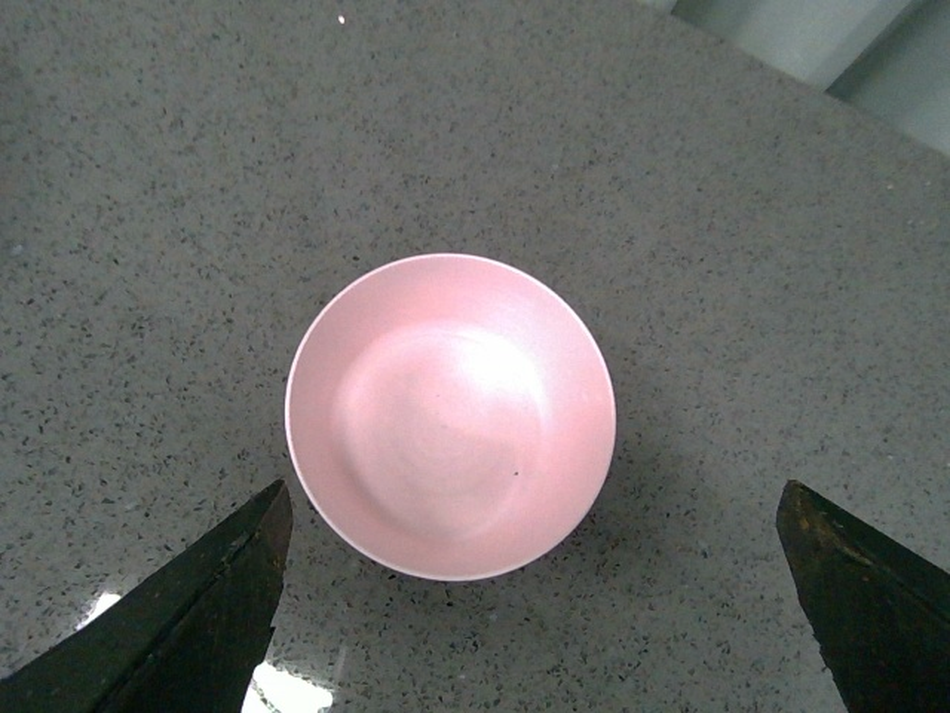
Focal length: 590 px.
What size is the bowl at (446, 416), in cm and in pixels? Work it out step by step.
Real span ≈ 12.0 cm
Edges: (285, 417), (615, 417)
Apparent span = 615 - 285 = 330 px
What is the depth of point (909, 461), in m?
0.292
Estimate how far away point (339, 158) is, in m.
0.286
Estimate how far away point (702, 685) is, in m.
0.242
